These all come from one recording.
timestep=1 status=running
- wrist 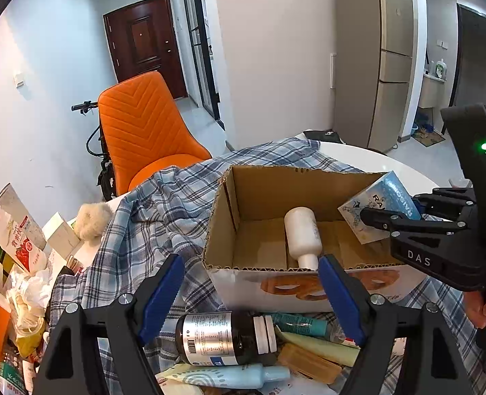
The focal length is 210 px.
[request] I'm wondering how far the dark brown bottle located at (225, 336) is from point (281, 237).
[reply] Approx. 5.8 inches.
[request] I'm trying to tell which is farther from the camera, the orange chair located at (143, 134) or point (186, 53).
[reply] Point (186, 53).
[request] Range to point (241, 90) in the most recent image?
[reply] Approx. 52.9 inches.
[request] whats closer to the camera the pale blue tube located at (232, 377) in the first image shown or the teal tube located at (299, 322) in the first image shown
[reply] The pale blue tube.
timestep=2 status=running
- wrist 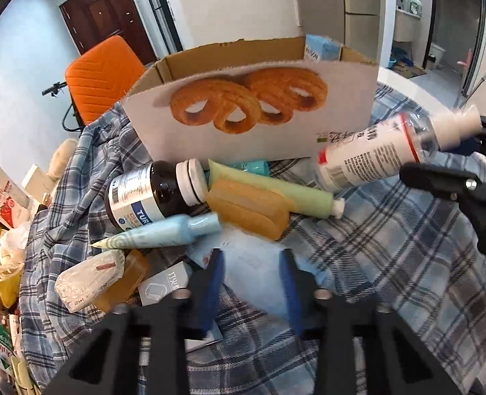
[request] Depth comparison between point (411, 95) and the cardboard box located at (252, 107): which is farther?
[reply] Point (411, 95).
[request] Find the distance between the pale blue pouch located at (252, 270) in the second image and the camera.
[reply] Approx. 5.0 inches.
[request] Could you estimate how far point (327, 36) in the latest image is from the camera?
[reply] Approx. 45.8 inches.
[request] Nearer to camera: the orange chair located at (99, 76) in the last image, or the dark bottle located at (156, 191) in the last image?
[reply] The dark bottle.
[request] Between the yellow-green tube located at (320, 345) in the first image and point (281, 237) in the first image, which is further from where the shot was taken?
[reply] Point (281, 237) in the first image.
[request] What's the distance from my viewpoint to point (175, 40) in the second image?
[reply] Approx. 71.2 inches.
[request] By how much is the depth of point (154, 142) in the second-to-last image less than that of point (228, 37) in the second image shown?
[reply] 9.4 inches.
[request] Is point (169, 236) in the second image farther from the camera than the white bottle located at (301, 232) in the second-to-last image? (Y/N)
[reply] N.
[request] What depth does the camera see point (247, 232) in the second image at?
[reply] Approx. 5.7 inches.
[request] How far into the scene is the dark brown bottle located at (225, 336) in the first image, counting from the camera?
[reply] Approx. 5.7 inches.
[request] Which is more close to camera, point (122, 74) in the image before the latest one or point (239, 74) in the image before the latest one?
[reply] Point (239, 74) in the image before the latest one.
